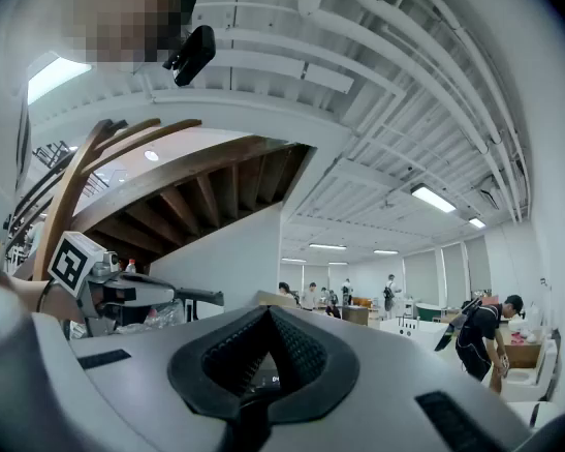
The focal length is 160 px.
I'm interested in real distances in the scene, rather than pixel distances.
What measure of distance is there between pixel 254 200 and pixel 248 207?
236 mm

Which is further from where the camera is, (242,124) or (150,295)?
(242,124)

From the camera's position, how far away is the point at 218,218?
1.901 meters

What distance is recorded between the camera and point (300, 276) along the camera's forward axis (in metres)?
5.396

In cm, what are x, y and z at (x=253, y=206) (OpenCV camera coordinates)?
(-38.9, -26.6, 206.9)

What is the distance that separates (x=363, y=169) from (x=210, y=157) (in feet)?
5.269

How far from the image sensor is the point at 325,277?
217.67 inches

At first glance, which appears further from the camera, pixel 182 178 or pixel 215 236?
pixel 215 236

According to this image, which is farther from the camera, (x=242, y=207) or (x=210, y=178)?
(x=242, y=207)

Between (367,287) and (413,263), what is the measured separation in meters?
1.756

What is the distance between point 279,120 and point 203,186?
75.7 cm

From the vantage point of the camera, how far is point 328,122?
0.989 m

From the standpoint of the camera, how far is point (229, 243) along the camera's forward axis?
2058mm

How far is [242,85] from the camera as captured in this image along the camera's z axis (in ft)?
3.001

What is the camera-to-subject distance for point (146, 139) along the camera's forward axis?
0.791m

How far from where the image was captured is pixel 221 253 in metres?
1.990

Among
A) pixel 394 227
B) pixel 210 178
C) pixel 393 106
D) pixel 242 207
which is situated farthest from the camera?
pixel 394 227

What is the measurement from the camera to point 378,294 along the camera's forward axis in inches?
179.36

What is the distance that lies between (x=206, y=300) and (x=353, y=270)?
543.4cm

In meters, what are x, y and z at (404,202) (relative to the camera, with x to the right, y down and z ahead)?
(2.129, -0.414, 2.346)

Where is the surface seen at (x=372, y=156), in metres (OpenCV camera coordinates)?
(1.020, -0.778, 1.560)

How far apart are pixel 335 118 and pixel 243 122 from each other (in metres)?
0.699

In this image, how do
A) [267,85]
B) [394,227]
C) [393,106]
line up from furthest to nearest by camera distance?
[394,227]
[267,85]
[393,106]
